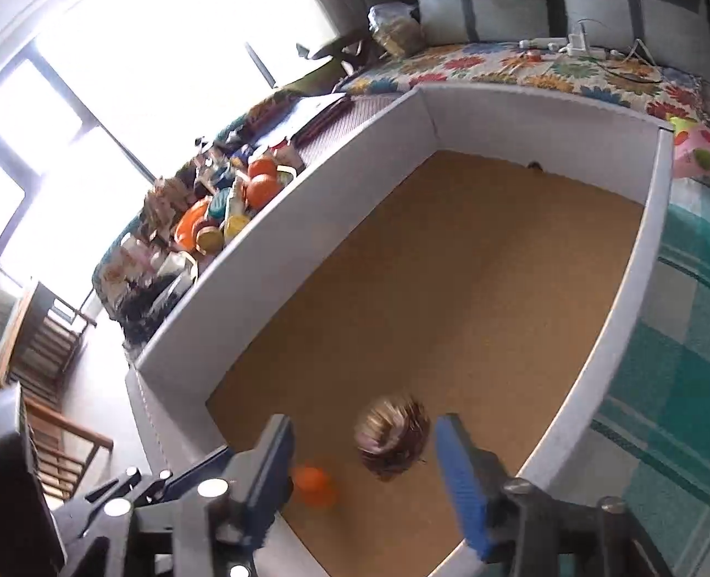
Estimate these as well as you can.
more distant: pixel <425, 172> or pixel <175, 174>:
Pixel <175, 174>.
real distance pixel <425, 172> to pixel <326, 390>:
0.29 m.
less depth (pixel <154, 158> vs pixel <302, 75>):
Pixel <302, 75>.
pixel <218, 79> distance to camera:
2.39 m.
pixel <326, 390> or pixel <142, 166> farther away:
Pixel <142, 166>.
